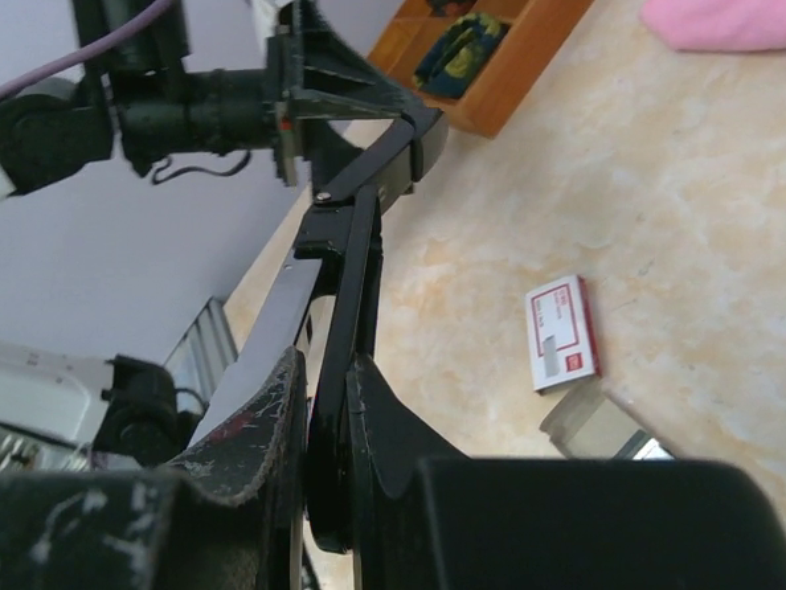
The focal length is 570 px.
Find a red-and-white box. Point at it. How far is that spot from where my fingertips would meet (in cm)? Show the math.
Where the fingertips would meet: at (334, 361), depth: about 14.9 cm
Red-and-white box: at (561, 331), depth: about 34.5 cm
Ahead = object depth - fingertip depth = 34.5 - 14.9 = 19.6 cm
Right of the fingertips: about 13.2 cm
Down from the fingertips: about 1.0 cm
Straight-line distance = sqrt(ahead^2 + right^2 + down^2) = sqrt(19.6^2 + 13.2^2 + 1.0^2) = 23.7 cm
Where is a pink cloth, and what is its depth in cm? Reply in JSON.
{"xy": [729, 5], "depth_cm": 34.3}
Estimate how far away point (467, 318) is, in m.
0.43
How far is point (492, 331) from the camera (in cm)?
40.4
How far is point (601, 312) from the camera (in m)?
0.34
